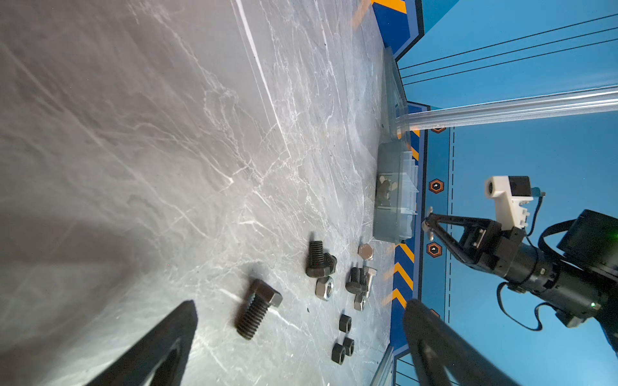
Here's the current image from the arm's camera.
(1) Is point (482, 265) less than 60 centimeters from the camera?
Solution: Yep.
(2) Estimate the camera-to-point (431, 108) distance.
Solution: 72.3 centimeters.
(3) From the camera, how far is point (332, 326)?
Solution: 29.3 centimeters.
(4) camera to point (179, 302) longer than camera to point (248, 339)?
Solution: Nope.
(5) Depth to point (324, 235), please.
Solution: 26.4 centimeters.
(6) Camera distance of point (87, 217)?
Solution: 8.6 centimeters.
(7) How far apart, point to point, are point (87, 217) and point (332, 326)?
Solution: 29.2 centimeters.
